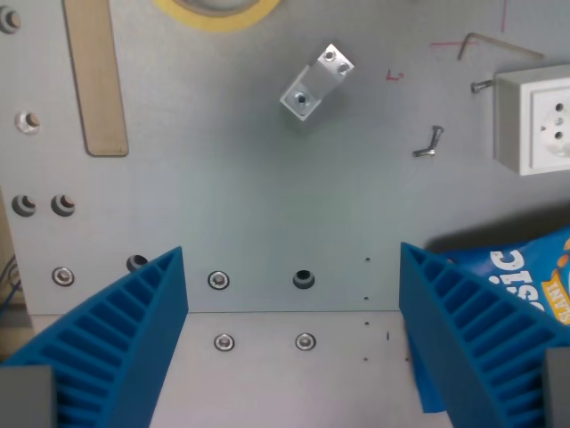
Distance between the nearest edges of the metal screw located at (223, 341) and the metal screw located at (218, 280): 42 mm
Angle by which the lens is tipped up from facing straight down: 20 deg
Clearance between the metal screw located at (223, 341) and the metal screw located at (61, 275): 123 mm
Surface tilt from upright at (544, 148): 70 deg
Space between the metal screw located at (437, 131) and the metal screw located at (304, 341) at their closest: 171 mm
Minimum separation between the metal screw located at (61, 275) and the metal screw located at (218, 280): 107 mm
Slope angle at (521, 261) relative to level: 2 deg
